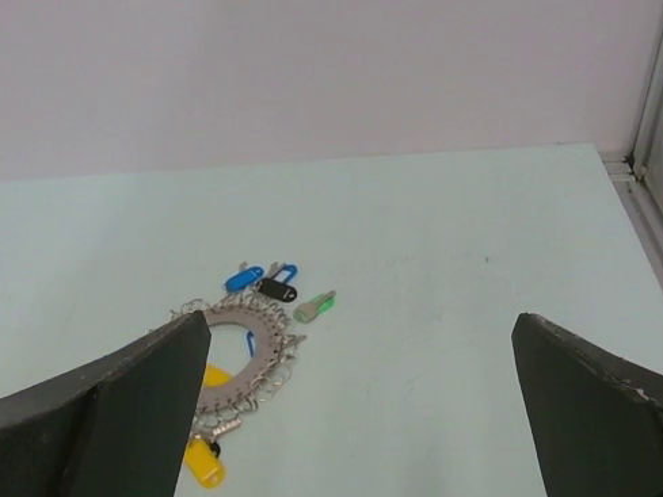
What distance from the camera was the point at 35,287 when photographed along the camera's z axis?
2.234ft

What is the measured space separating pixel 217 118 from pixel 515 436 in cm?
57.4

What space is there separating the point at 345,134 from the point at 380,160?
0.203 ft

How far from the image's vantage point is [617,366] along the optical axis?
3.82 inches

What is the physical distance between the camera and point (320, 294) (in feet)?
1.923

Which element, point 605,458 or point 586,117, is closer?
point 605,458

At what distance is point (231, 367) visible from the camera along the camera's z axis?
53.5 centimetres

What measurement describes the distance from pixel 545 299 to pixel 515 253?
7.2cm

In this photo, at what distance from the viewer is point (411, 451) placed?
43.3 cm

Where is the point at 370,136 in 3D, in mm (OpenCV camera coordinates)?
(56, -159, 754)

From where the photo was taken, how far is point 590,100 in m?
0.677

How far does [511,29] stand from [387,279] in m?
0.342

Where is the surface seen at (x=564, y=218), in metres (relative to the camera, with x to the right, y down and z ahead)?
(0.271, -0.035, 0.601)

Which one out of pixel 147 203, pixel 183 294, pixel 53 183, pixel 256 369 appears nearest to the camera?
pixel 256 369

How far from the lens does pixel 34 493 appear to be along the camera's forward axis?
0.074 m

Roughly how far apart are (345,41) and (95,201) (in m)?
0.432

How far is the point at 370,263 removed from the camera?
0.606 metres

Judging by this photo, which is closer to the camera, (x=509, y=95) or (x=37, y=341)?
(x=37, y=341)

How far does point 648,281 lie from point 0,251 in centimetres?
80.9

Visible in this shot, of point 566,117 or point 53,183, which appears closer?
point 566,117

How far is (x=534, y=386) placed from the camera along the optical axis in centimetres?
12.7

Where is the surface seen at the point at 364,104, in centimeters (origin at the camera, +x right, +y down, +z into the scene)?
(4.5, -19.4, 72.4)

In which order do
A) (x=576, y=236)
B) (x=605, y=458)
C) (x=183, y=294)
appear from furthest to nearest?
(x=183, y=294), (x=576, y=236), (x=605, y=458)
